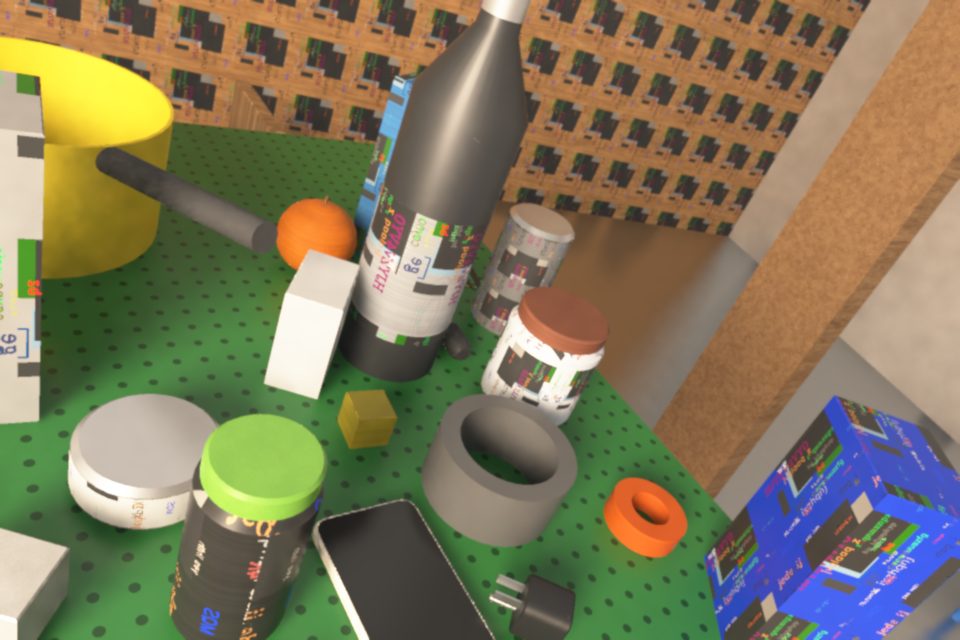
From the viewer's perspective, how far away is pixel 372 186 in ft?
2.334

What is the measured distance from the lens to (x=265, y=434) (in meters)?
0.345

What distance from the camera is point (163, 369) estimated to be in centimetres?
52.6

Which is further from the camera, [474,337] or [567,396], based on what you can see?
[474,337]

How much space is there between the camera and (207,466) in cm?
32.0

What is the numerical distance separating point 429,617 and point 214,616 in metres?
0.128

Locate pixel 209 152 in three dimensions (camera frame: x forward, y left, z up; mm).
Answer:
(823, 310, 192)

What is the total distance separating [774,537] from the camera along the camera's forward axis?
0.480 metres

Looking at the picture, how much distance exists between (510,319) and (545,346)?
43 millimetres

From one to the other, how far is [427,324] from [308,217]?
16.6 centimetres

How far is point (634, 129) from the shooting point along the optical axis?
10.948 ft

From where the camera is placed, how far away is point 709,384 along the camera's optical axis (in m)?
1.710

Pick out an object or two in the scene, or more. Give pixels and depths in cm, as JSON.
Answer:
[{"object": "plug", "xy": [537, 608], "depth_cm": 43.1}]

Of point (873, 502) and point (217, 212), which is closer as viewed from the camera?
point (873, 502)

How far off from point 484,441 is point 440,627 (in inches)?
6.60

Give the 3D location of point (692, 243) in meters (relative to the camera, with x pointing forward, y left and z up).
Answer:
(3.733, -1.106, 0.398)

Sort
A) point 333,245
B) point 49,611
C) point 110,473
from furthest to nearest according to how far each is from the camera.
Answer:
1. point 333,245
2. point 110,473
3. point 49,611

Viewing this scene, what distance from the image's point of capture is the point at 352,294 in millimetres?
592
